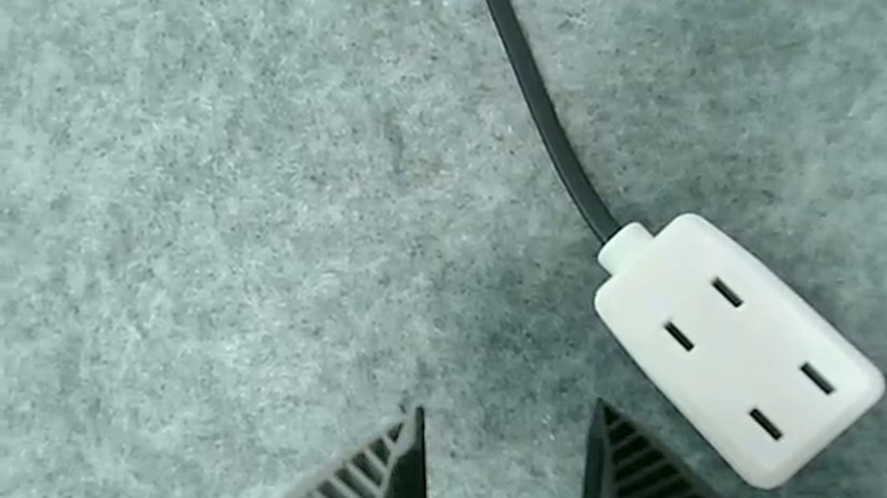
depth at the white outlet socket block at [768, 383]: 12.9 cm
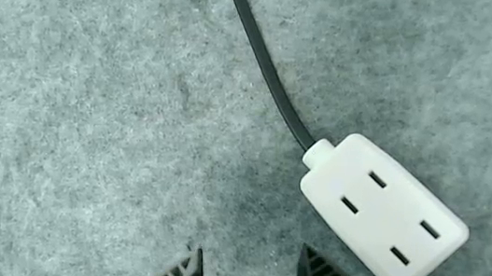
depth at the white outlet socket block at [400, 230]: 12.9 cm
